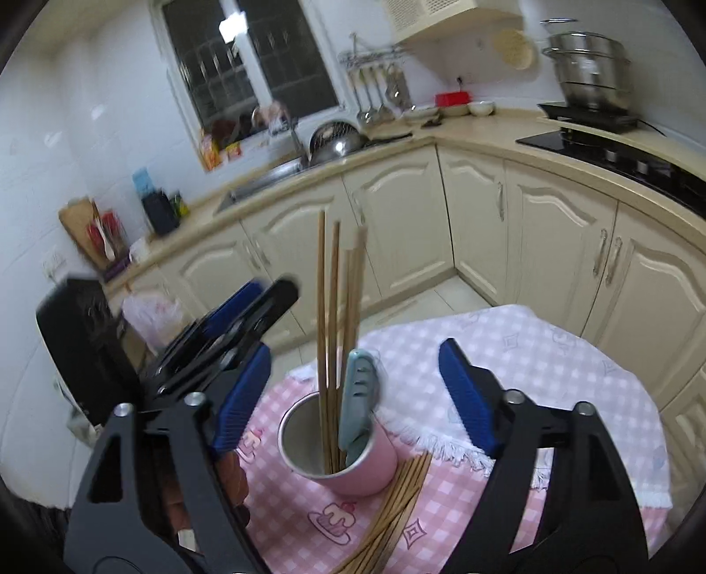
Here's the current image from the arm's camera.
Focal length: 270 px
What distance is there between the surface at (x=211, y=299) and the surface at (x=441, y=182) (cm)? 115.1 cm
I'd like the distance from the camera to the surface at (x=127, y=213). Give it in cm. 108.3 cm
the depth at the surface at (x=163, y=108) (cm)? 103.4 cm
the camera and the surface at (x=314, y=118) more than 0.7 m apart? Yes
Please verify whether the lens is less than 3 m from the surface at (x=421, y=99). Yes
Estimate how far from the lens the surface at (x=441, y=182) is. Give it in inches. 45.0 in
